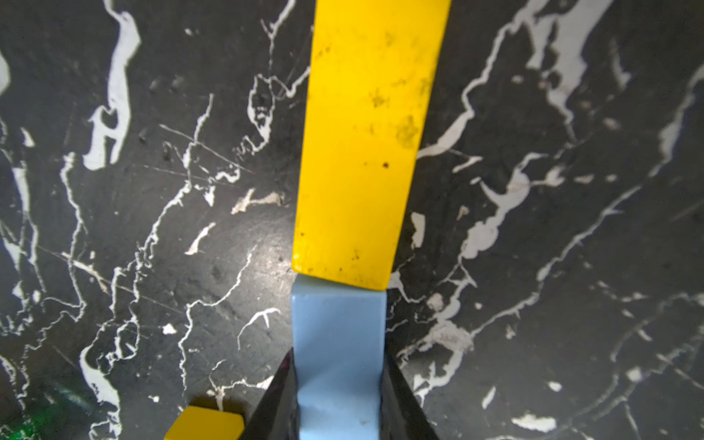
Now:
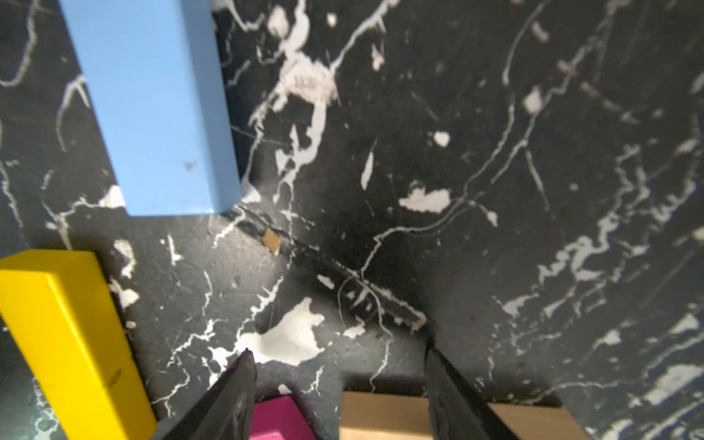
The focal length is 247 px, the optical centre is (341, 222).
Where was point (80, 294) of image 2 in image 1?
out of view
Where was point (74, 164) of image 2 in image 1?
[244, 359]
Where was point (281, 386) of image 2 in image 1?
out of view
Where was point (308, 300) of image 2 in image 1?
out of view
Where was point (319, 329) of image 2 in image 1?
out of view
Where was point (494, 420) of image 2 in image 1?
on the gripper
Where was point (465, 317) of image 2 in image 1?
out of view
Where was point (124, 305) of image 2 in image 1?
out of view
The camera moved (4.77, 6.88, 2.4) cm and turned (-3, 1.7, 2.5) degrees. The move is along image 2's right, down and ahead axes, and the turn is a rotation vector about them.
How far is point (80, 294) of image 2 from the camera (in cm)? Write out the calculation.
Match in image 1: out of view, so can't triangulate
Depth ≈ 8.8 cm
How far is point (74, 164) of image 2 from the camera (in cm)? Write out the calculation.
Match in image 1: (244, 359)
Lens distortion: small, but non-square pixels can throw off triangulation
Depth ≈ 8.3 cm
